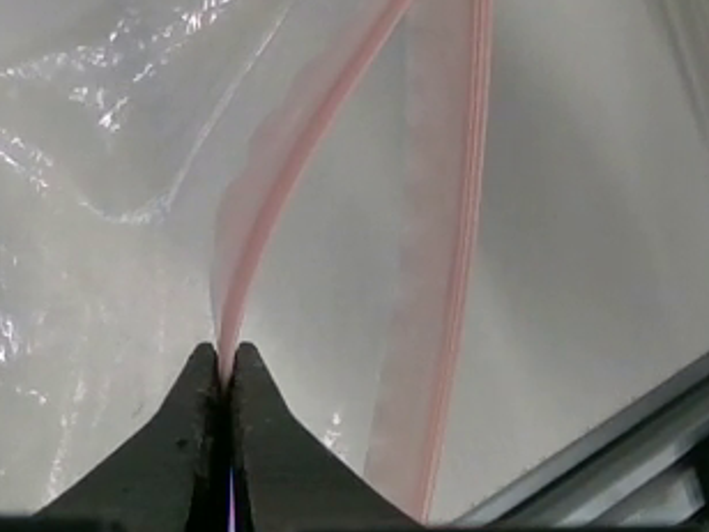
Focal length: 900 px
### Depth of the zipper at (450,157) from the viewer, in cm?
39.4 cm

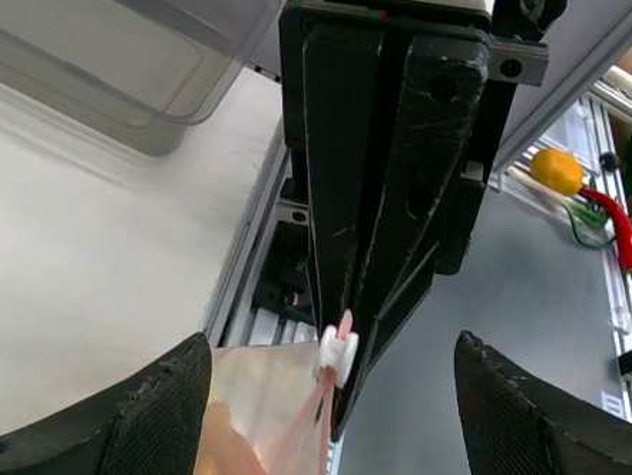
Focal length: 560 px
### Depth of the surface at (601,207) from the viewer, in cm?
89.5 cm

